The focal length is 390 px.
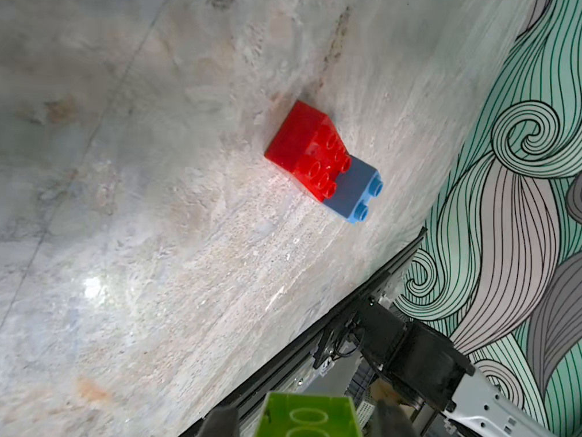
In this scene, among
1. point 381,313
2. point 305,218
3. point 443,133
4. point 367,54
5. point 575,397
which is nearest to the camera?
point 367,54

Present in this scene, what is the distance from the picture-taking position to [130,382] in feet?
0.631

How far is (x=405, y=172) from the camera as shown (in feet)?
1.368

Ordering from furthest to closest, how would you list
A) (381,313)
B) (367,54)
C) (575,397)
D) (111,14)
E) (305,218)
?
(575,397), (381,313), (305,218), (367,54), (111,14)

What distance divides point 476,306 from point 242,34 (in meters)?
0.746

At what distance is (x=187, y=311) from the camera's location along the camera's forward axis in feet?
0.662

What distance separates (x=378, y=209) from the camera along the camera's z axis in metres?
0.397

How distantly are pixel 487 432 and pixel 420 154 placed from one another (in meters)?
0.310

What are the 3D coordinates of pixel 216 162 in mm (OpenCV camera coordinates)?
(-31, -22, 163)

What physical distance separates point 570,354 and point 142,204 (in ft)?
2.619

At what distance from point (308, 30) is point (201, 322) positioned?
0.153m

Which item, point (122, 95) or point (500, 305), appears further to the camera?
point (500, 305)

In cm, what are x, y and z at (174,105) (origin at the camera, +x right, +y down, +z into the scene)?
(-4.0, -3.6, 13.2)

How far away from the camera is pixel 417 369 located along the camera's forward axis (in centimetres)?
47.2

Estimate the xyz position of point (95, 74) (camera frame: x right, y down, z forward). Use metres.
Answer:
(-0.053, -0.037, 0.106)

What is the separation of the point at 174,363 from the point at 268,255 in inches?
3.06

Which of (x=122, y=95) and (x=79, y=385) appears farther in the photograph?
(x=79, y=385)

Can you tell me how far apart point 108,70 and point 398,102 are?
0.239 metres

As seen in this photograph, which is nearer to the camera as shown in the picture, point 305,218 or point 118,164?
point 118,164

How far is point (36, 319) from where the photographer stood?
0.429ft

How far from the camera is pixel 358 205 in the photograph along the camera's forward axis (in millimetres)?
218

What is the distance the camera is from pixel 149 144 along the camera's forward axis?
13.2 centimetres

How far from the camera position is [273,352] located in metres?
0.350
